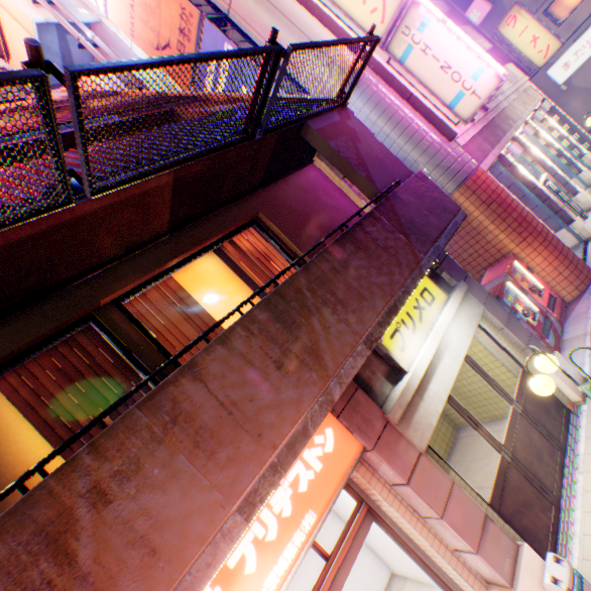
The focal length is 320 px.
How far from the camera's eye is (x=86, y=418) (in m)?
3.64

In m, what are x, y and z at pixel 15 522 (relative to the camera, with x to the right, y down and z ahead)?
(-1.63, 1.33, 1.87)

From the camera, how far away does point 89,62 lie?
15.6 metres

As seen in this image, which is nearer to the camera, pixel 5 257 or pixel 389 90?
pixel 5 257

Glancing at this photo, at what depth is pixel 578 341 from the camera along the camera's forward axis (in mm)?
7504

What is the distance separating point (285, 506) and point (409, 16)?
12099mm

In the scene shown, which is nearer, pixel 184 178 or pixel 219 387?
pixel 219 387

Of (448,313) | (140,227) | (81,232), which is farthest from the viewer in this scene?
(448,313)

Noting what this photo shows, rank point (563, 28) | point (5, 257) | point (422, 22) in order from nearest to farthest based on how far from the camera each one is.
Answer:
point (5, 257) → point (422, 22) → point (563, 28)

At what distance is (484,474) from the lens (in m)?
6.60

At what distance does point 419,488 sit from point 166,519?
3.14m

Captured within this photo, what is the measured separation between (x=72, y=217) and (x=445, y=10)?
23.2 meters

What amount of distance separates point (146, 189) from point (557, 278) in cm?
1049

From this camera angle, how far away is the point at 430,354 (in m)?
4.99

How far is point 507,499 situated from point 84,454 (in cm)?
550

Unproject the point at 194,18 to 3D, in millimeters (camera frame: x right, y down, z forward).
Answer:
(-3134, -8564, 10356)

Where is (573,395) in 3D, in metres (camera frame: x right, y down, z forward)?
(5.40, 1.96, 6.11)

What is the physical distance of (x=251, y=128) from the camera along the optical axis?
438 centimetres

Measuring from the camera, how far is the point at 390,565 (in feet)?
20.8

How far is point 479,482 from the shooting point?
6.54 metres

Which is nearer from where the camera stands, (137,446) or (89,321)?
(137,446)

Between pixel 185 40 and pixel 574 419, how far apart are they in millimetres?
14824

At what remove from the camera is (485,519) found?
161 inches
